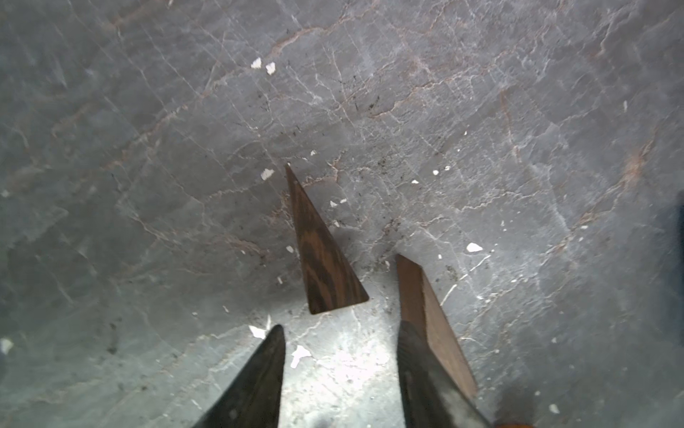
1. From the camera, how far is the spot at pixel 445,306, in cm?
13.2 cm.
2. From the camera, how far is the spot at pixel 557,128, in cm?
14.2 cm.
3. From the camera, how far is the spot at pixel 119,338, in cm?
11.2 cm.
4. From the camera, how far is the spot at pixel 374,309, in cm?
12.7 cm.
